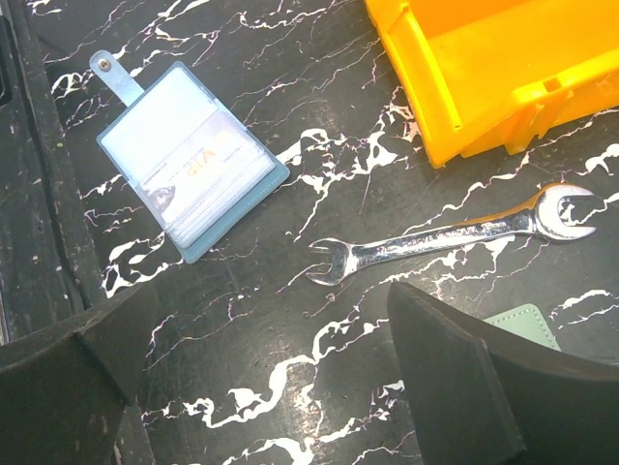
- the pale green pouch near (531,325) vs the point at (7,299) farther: The point at (7,299).
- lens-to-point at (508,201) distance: 285 millimeters.
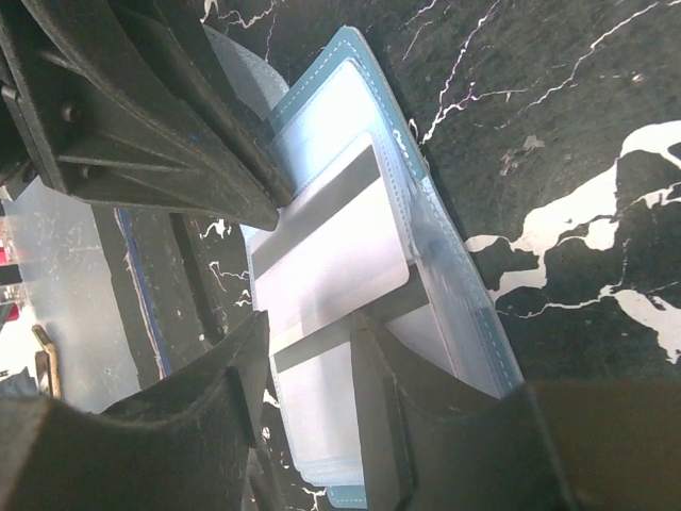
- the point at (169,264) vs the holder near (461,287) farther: The point at (169,264).
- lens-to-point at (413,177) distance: 145 millimeters.
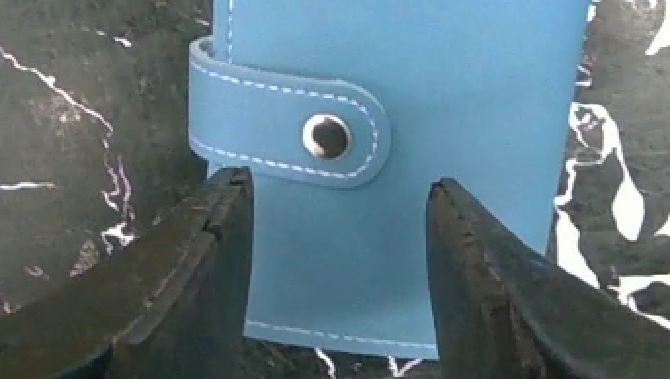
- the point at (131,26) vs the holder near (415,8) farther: The point at (131,26).
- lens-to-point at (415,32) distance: 157 millimeters.
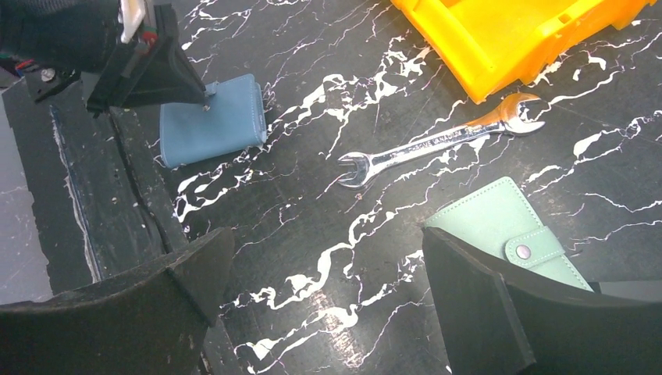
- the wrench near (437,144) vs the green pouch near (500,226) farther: The wrench.
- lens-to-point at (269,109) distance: 348 millimeters.
